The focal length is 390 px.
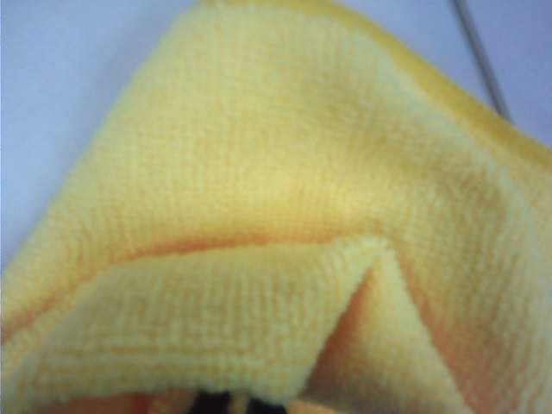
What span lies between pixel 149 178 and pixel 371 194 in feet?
0.21

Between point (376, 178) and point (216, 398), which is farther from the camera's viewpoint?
point (376, 178)

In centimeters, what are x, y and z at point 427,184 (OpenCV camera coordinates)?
(4.2, -0.7, 11.5)

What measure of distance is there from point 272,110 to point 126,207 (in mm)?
50

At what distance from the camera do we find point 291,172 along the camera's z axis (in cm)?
11.6

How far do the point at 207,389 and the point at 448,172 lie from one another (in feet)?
0.28

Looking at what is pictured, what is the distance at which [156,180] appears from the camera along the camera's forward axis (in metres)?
0.11

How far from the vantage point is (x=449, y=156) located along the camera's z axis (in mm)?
113

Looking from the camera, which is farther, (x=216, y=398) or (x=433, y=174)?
(x=433, y=174)

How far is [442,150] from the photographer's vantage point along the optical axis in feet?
0.37

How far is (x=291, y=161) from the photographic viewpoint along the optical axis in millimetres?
116

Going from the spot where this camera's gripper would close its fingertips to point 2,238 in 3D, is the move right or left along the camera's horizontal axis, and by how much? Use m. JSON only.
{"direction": "left", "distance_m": 0.069}

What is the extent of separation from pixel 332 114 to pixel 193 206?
0.05 metres

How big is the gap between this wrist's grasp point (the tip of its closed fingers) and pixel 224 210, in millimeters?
42

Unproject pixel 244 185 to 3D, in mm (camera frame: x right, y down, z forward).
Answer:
(-11, -7, 115)

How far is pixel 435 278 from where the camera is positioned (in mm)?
113

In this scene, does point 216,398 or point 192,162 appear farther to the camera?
point 192,162

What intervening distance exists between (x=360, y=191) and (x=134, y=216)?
65 mm

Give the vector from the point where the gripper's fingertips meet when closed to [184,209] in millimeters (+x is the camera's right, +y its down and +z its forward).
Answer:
(-19, -38, 16)

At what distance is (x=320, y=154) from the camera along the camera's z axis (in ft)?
0.38

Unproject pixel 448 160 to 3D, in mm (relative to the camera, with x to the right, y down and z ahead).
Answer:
(47, -14, 113)

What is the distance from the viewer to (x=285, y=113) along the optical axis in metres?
0.12

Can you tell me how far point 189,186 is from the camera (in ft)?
0.36
